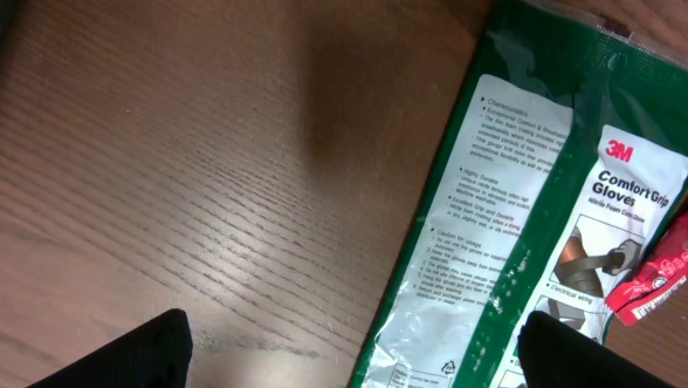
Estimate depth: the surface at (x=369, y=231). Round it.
Close to 8 inches.
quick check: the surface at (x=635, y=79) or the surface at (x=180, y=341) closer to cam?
The surface at (x=180, y=341) is closer to the camera.
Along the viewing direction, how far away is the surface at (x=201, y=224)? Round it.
8 inches or so.
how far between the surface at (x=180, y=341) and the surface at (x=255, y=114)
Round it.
Estimated: 5 inches.
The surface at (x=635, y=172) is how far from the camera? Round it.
8 inches from the camera.
